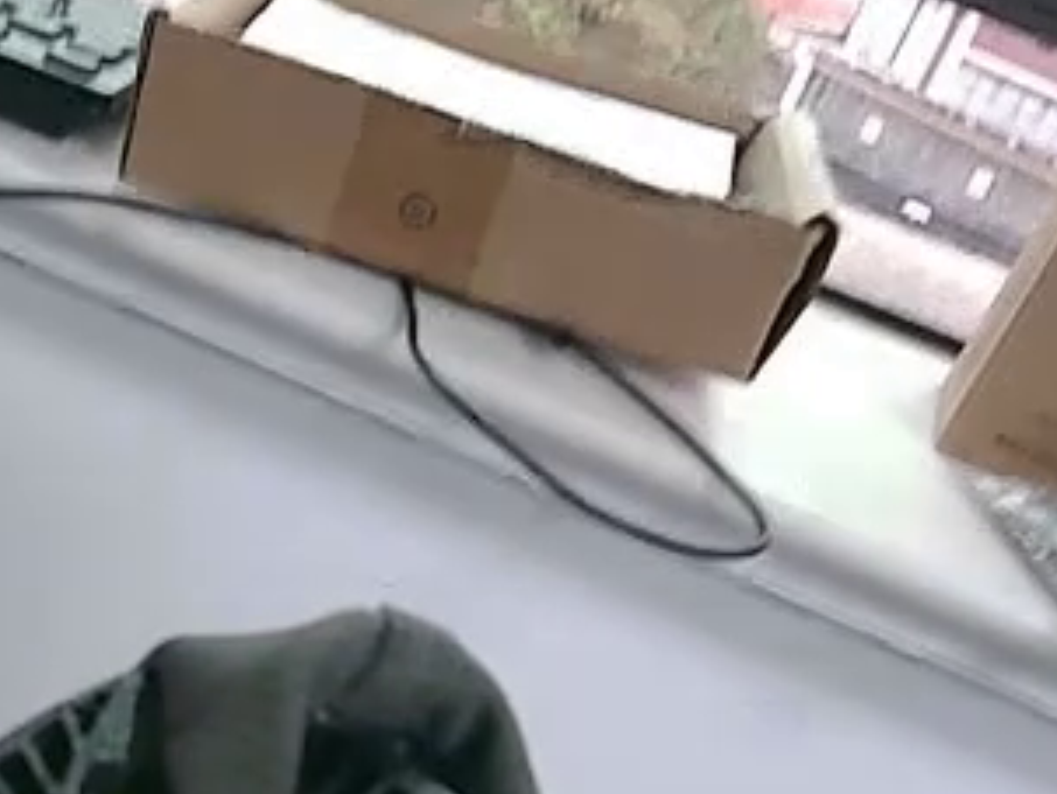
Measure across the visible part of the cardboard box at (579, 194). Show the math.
Real size ≈ 26.3 cm
Endpoints: (146, 52), (821, 273)
Size in the image = √((821 − 146)² + (273 − 52)²) = 710 px
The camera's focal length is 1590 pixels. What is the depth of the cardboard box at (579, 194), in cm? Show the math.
Distance = focal length × real size / size in the image = 1590 × 26.3 / 710 = 58.9 cm
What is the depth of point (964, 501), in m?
0.624
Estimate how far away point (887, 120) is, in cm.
84.6
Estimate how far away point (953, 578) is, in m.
0.556
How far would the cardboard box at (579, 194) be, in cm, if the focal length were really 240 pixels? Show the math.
Distance = focal length × real size / size in the image = 240 × 26.3 / 710 = 8.9 cm
